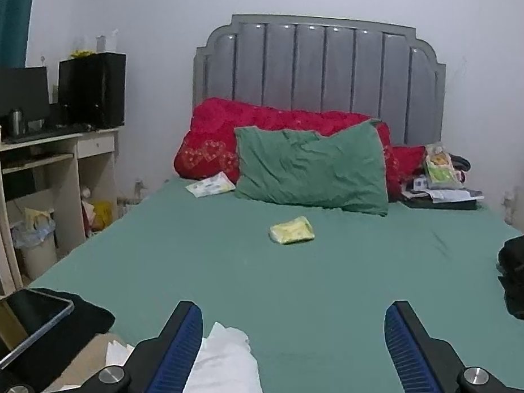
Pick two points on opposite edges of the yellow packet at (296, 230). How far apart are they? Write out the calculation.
Physical size ≈ 11.3 cm
Opposite edges: (272, 239), (310, 226)
Size in the image = sqrt((310 - 272)^2 + (239 - 226)^2) = 40 px
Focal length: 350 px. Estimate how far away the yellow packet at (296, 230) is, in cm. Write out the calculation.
Distance = focal length * physical size / size in the image = 350 * 11.3 / 40 = 98.9 cm
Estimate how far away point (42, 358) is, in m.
0.333
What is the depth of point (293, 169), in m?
1.309
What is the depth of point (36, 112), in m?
1.410
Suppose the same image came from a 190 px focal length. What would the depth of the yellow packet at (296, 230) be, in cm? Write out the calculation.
Distance = focal length * physical size / size in the image = 190 * 11.3 / 40 = 53.7 cm
